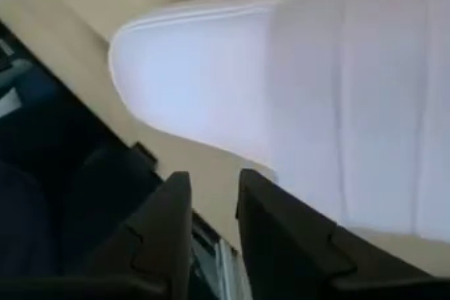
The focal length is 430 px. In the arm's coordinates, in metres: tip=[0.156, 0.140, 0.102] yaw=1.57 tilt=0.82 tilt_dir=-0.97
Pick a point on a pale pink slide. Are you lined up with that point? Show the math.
Pale pink slide: at (271, 91)
Spot straight below the gripper: (357, 40)
Gap right in the picture ≈ -0.026 m
Gap up in the picture ≈ -0.037 m
Picture right, in the arm's axes = (cos(yaw), sin(yaw)) = (cos(1.57), sin(1.57)) = (0.001, 1.000)
Picture up, in the arm's axes = (-sin(yaw), cos(yaw)) = (-1.000, 0.001)
Move = gap right · picture right + gap up · picture up = -0.026 · (0.001, 1.000) + (-0.037) · (-1.000, 0.001) = (0.037, -0.026) m
Target = tip + move = (0.156, 0.140) + (0.037, -0.026) = (0.193, 0.114) m
Distance to move = √(0.037² + (-0.026)²) = 0.045 m
Lined up (within 0.02 m)? 0.045 ≥ 0.02, so no
